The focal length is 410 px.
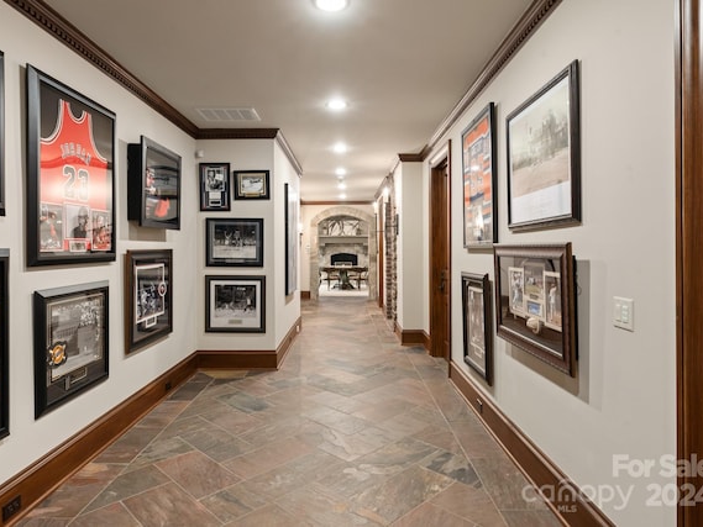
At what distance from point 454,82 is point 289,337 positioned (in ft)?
12.7

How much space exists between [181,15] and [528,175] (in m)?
2.20

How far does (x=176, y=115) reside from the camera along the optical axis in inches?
155

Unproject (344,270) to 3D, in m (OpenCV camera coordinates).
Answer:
(-0.27, 0.26, 14.37)

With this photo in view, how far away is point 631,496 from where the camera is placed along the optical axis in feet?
5.11

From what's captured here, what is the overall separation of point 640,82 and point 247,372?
417 centimetres

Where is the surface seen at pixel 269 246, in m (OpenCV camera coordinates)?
(-0.93, -0.20, 4.61)

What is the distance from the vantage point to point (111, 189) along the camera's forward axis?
2875mm

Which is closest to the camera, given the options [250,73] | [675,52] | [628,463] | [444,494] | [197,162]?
[675,52]

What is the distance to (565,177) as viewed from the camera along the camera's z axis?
1.99 meters

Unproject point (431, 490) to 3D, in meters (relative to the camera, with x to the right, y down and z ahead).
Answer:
(0.44, 1.26, 2.26)

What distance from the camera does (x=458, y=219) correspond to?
391cm

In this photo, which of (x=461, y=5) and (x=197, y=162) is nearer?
(x=461, y=5)

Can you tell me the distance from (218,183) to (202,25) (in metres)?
2.26

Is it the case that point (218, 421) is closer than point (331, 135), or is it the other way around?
point (218, 421)

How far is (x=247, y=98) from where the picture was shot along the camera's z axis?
3.61m

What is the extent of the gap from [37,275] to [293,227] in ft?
13.6

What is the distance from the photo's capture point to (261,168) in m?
4.57

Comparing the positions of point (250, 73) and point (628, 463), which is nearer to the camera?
point (628, 463)

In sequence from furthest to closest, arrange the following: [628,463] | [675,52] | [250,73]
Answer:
[250,73] → [628,463] → [675,52]

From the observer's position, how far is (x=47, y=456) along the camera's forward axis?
2231mm

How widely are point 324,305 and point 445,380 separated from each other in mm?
6134

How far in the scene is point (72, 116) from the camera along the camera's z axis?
96.1 inches
